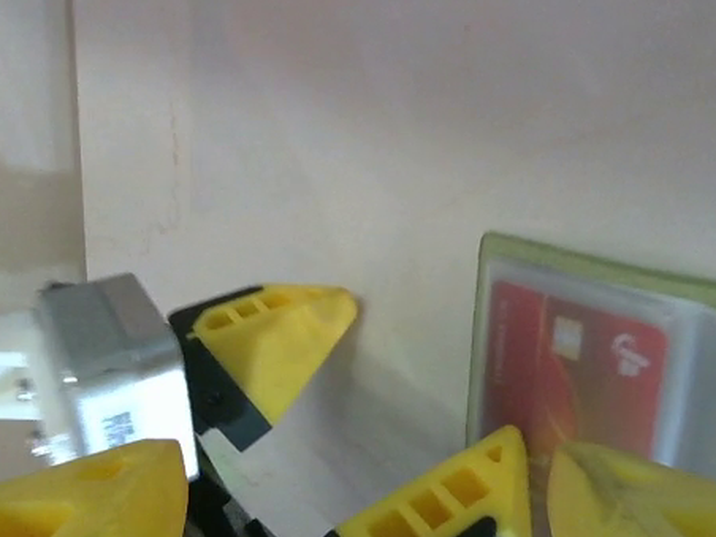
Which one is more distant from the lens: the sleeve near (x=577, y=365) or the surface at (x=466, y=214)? The surface at (x=466, y=214).
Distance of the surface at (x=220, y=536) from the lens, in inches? 7.4in.
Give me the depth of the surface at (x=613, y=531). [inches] 2.9in.
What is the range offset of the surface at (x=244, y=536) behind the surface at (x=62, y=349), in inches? 2.3in.
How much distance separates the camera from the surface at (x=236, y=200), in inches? 12.9in.
